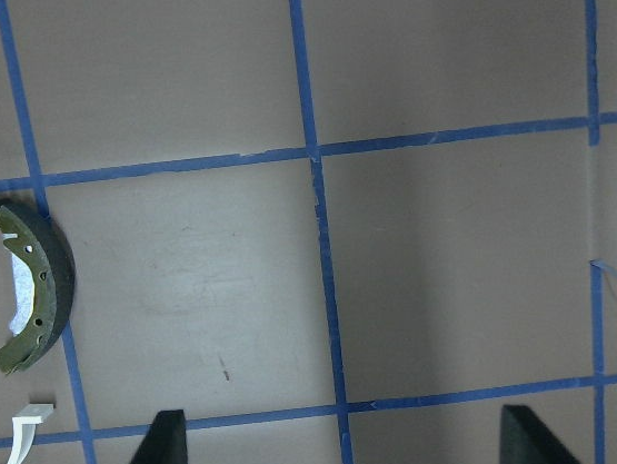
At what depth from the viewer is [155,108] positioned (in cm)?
43.3

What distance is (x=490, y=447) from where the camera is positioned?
1.614 ft

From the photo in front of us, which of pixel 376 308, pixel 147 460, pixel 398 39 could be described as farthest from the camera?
pixel 376 308

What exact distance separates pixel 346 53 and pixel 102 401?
380mm

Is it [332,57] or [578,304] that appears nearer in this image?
[332,57]

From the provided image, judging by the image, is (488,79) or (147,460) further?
(488,79)

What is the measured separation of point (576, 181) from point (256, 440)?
14.63 inches

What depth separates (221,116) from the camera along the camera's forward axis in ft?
1.43

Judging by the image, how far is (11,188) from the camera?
1.446 feet

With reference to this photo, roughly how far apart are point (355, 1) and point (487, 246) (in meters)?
0.24

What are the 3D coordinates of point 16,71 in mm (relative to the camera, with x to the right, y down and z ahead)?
(-244, -134, 425)

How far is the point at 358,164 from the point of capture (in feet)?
1.46

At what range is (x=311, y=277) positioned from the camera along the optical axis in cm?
46.0

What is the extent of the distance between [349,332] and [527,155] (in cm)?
21.9

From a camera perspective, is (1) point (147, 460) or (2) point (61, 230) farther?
(2) point (61, 230)

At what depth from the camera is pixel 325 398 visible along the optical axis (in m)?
0.48

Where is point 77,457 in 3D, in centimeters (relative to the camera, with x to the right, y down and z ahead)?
(-21.9, 21.4, 48.3)

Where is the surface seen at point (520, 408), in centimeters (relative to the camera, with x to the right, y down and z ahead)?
(5.8, 4.8, 14.1)

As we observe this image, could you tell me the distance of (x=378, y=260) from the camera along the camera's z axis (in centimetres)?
46.0

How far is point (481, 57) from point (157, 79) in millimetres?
272

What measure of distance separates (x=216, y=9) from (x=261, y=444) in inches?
15.32

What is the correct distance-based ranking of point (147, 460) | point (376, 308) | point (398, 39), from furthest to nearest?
point (376, 308), point (398, 39), point (147, 460)

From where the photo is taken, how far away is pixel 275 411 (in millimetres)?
480
